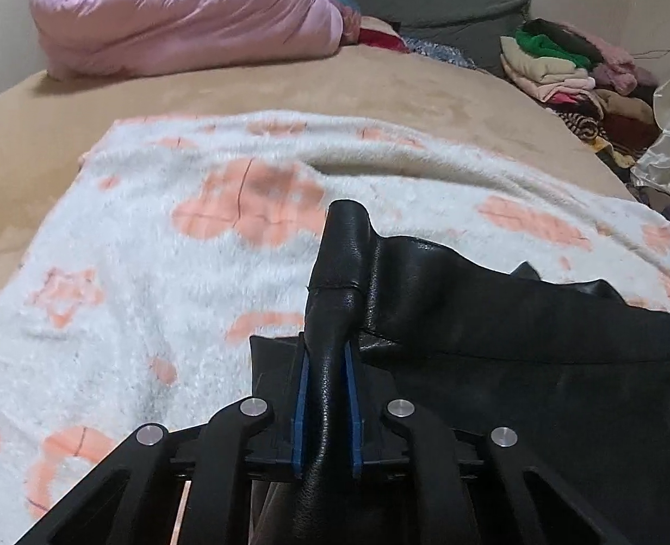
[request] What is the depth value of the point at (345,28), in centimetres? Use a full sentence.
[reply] The camera sees the point at (345,28) at a depth of 98.8 centimetres.
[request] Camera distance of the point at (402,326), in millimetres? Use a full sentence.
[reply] Seen from the camera, the point at (402,326) lies at a depth of 142 millimetres.
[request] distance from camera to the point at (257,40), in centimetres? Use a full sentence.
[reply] Relative to the camera, the point at (257,40) sits at a depth of 61.1 centimetres.
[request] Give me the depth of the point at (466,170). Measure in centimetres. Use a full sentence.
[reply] The range from the camera to the point at (466,170) is 36.9 centimetres.
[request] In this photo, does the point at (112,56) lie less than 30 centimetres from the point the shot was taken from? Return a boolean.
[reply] False
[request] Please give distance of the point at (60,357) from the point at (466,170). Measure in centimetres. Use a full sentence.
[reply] The segment joining the point at (60,357) and the point at (466,170) has a length of 43.0 centimetres.
